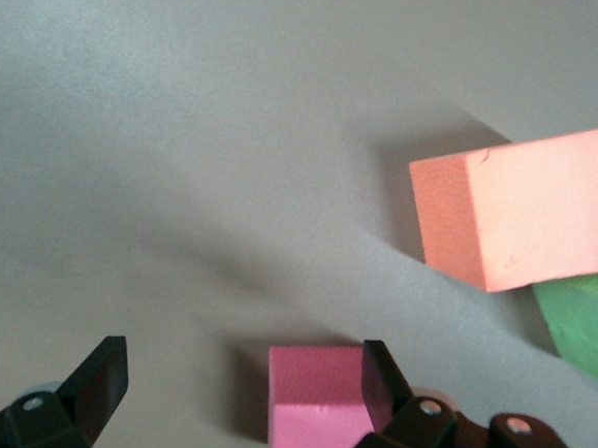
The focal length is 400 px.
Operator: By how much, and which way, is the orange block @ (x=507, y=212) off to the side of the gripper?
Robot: 107 millimeters right
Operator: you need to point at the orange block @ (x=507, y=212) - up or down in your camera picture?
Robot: up
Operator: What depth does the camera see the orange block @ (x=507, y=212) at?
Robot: 162 millimeters
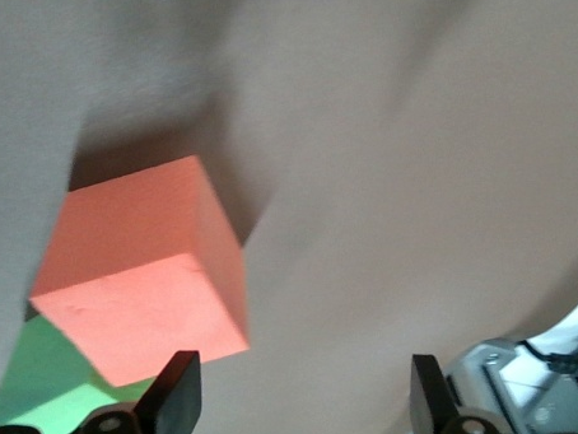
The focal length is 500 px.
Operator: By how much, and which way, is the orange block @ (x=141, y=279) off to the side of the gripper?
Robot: 55 millimeters left
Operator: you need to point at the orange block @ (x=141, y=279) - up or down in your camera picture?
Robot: up
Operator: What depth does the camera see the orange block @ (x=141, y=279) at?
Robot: 166 millimeters
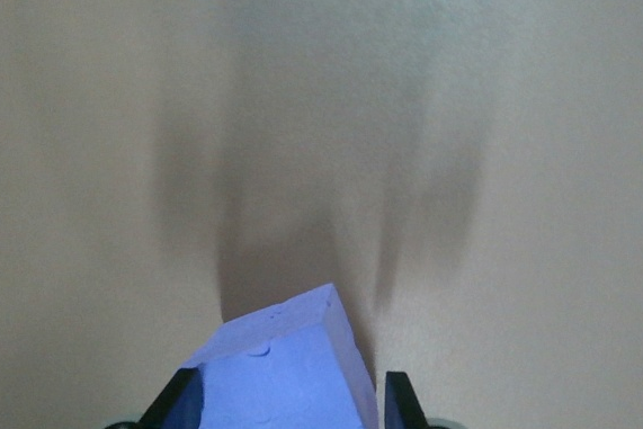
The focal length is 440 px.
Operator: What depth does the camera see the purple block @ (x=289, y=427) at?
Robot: 151 millimeters
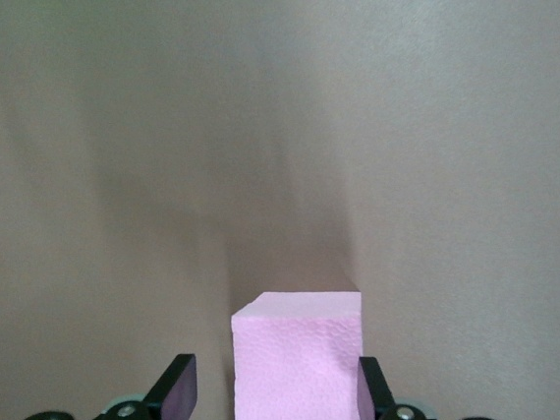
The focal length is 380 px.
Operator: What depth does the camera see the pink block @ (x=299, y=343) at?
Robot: 164 millimeters
